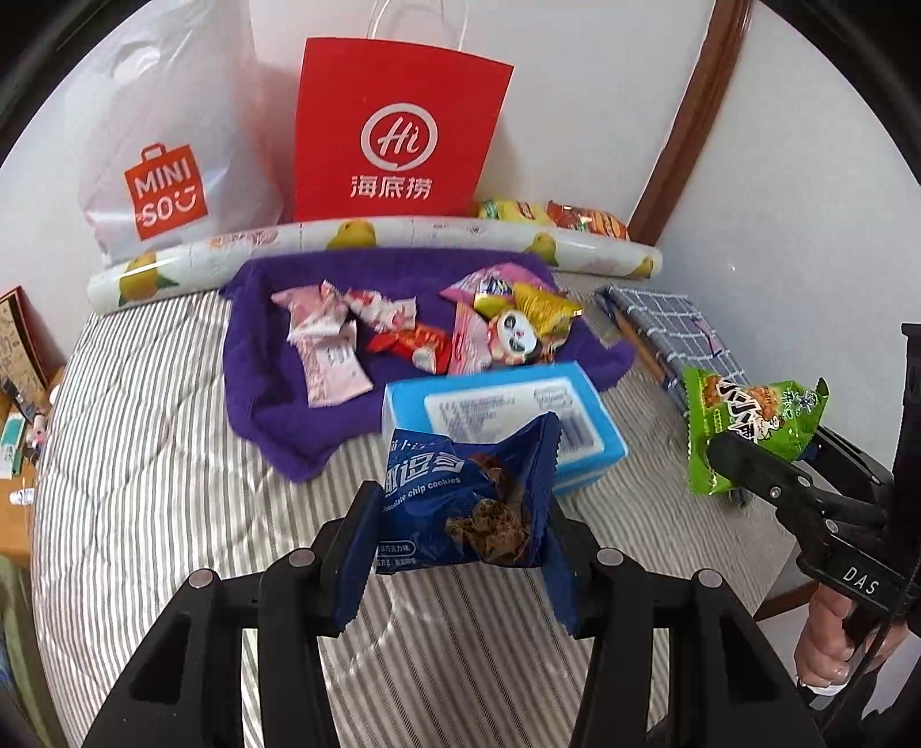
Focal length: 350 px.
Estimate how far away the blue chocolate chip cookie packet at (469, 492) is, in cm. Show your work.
Physical size ≈ 5.3 cm
Endpoints: (384, 497), (551, 489)
Size in pixels = √((551 - 384)² + (497 - 489)²) = 167 px
Distance = focal length · physical size / size in pixels = 350 · 5.3 / 167 = 11.1 cm
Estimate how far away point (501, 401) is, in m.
0.23
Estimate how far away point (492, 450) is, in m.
0.11
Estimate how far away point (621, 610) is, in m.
0.06
